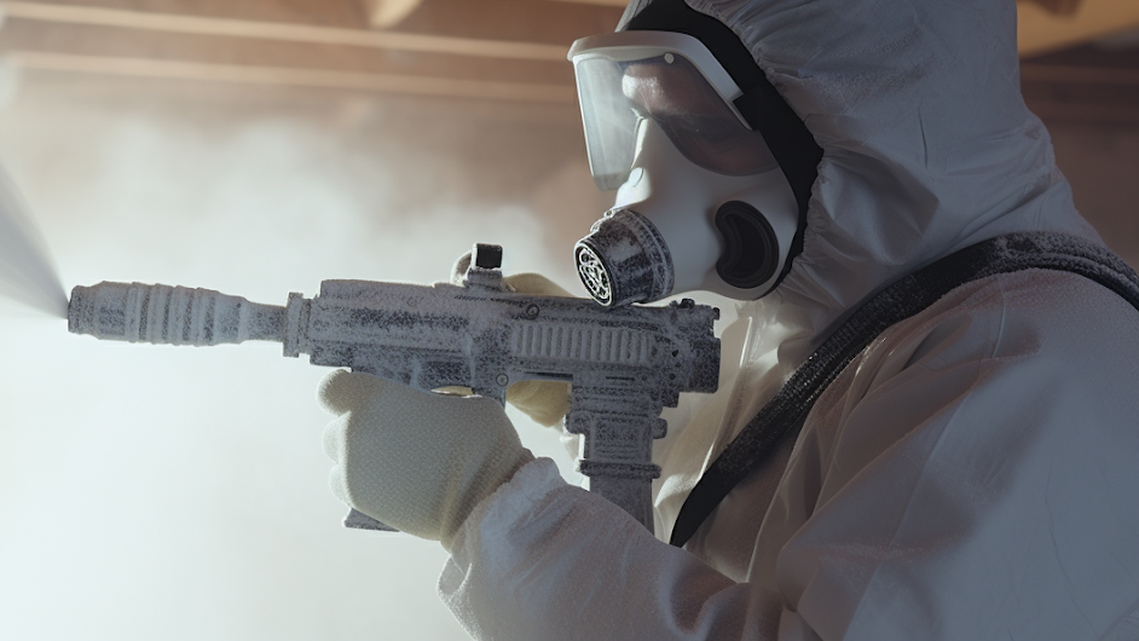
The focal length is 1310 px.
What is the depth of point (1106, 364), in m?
0.807
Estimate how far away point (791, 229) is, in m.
0.991
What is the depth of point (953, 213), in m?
0.934
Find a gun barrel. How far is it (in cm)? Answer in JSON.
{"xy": [171, 315], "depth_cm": 95.9}
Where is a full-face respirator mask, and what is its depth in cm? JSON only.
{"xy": [676, 175], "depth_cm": 103.2}
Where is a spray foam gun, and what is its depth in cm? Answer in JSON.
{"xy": [458, 350], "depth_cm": 102.1}
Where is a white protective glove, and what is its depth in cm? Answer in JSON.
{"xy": [416, 452], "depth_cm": 97.9}
